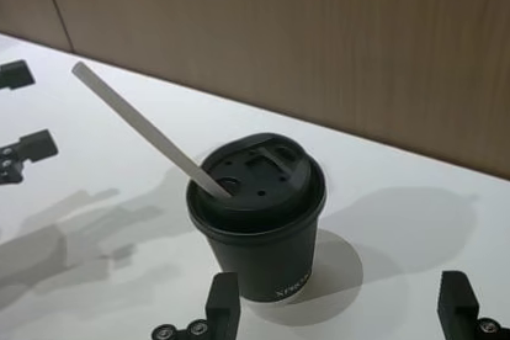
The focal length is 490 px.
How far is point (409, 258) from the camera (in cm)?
38.1
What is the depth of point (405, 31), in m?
0.41
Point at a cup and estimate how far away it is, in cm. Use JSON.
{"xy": [261, 224], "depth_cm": 28.2}
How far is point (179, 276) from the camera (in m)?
0.37
